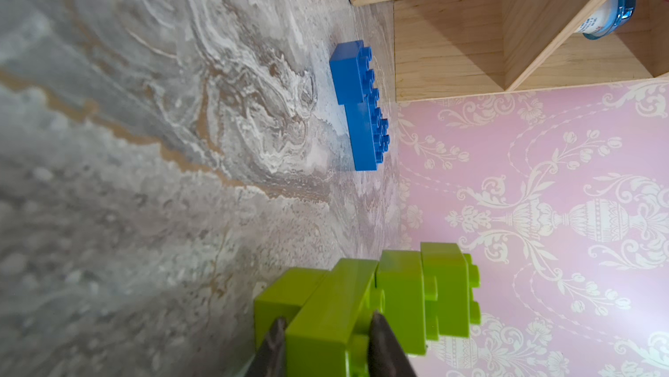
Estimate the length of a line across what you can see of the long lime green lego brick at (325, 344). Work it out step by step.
Real span ≈ 2.3 cm
Edges: (286, 344), (367, 344)
Apparent span = 367 − 286 = 81 px
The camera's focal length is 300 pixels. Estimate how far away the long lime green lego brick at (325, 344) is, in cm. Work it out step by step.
Distance = focal length × real span / apparent span = 300 × 2.3 / 81 = 8.5 cm
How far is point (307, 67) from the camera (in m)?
0.16
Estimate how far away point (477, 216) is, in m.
0.66
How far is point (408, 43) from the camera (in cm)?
61.5
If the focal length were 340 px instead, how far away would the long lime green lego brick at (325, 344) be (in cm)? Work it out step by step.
Distance = focal length × real span / apparent span = 340 × 2.3 / 81 = 9.7 cm
